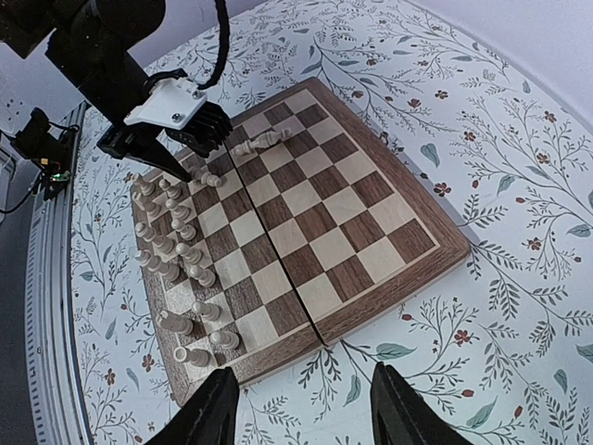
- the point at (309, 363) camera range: 0.248 m
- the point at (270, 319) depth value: 0.250 m
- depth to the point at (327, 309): 0.241 m
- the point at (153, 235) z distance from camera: 0.291 m
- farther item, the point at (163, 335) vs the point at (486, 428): the point at (163, 335)
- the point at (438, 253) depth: 0.237 m
